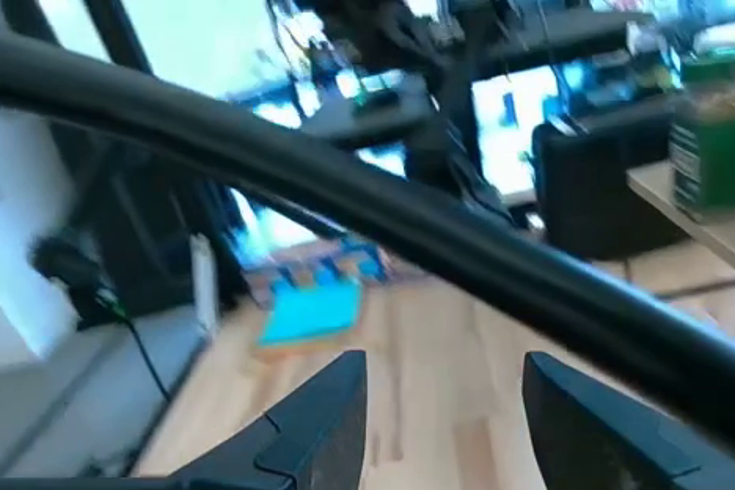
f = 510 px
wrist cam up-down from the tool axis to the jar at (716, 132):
Up by 3.4 centimeters
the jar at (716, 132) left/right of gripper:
Right
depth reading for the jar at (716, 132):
31.8 centimeters
